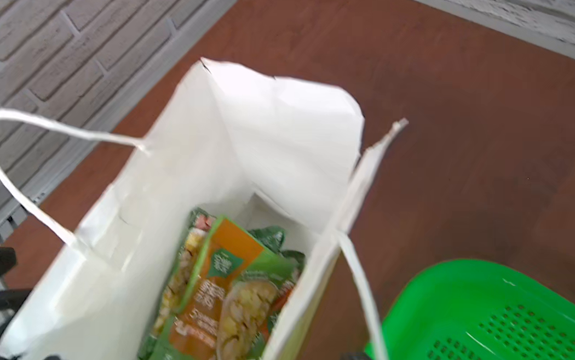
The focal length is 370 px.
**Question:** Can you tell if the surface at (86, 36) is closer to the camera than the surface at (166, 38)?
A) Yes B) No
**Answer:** A

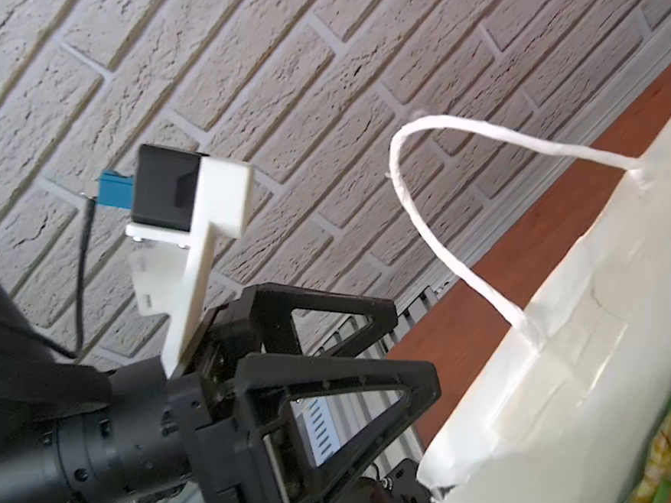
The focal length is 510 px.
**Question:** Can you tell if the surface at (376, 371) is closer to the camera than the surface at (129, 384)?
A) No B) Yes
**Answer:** B

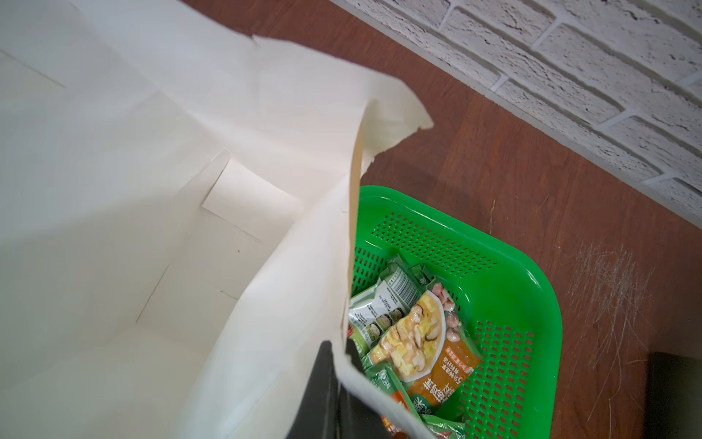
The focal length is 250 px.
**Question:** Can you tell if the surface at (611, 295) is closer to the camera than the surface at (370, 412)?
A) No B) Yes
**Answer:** A

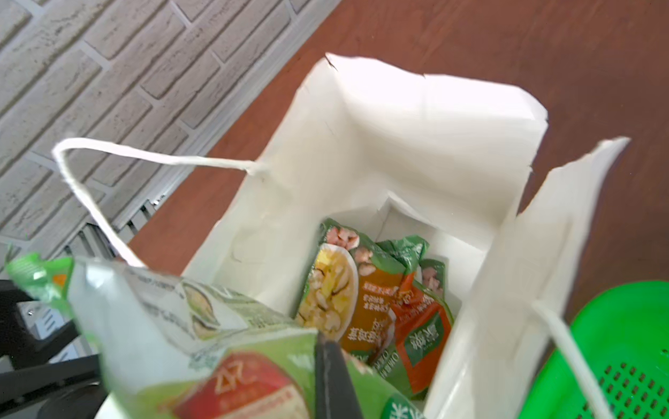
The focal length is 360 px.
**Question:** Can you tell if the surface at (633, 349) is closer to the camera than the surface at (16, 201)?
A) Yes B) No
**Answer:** A

